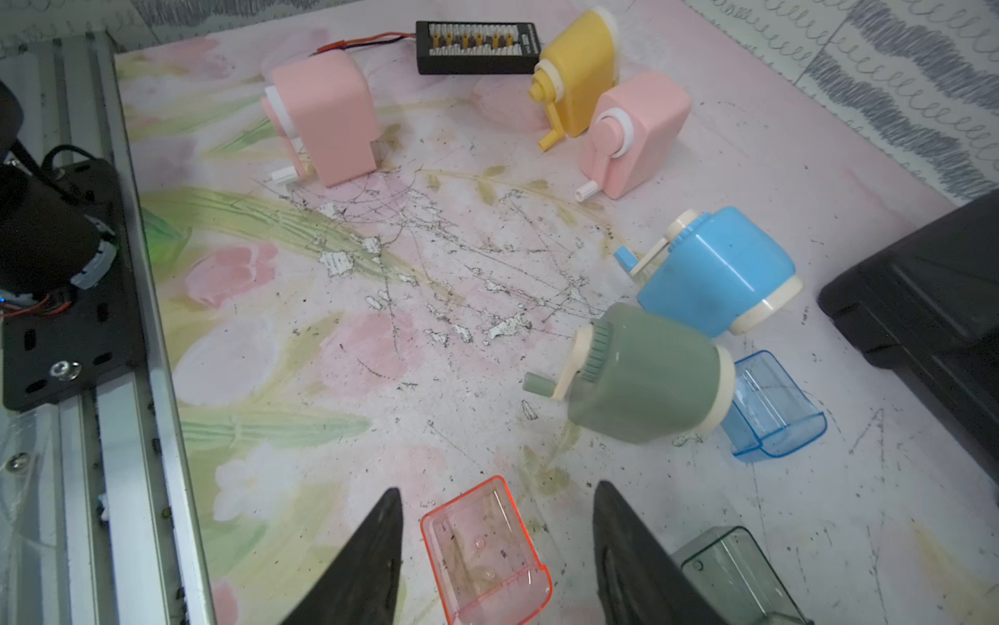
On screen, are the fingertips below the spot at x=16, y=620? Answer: no
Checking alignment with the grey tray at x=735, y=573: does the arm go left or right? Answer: right
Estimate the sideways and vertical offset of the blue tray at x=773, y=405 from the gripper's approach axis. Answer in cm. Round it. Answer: right: 20 centimetres and down: 9 centimetres
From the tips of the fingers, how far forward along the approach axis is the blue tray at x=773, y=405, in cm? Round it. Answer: 14 centimetres
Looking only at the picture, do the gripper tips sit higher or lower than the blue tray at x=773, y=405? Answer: lower
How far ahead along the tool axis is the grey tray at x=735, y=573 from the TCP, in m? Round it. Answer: 0.06 metres
